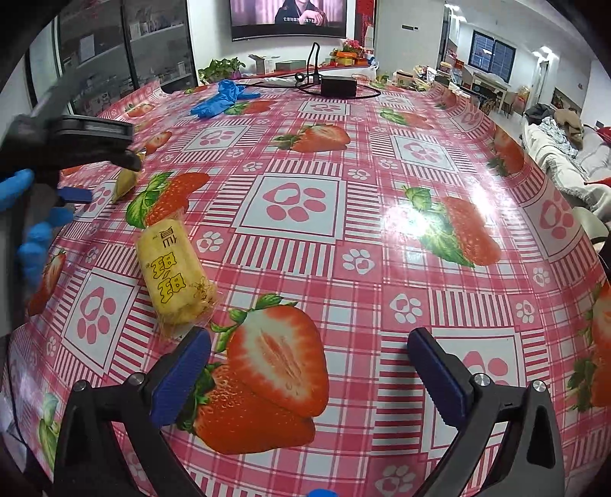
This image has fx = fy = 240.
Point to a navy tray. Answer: Not in view.
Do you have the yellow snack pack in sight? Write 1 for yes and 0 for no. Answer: 1
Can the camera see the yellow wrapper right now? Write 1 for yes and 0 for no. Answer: 1
